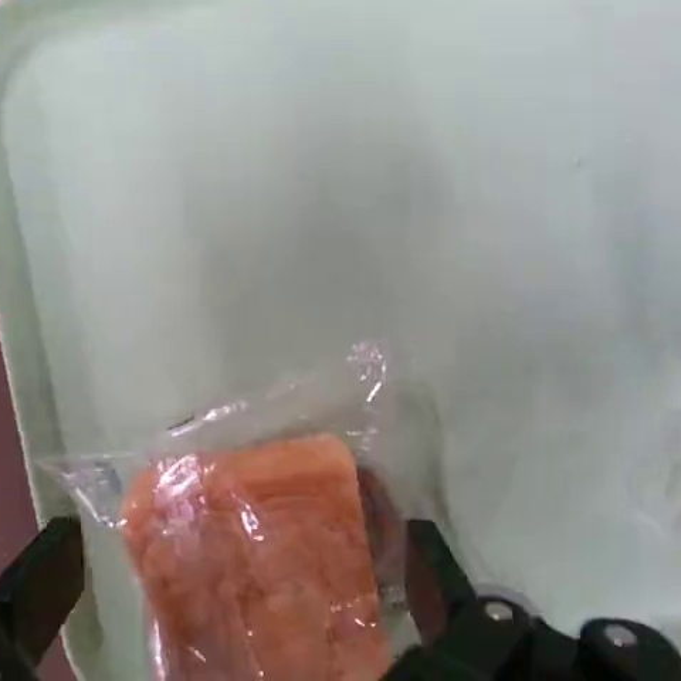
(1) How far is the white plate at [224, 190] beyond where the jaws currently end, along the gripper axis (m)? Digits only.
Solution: 0.051
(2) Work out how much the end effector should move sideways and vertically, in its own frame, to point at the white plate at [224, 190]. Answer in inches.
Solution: left by 0.4, up by 4.0
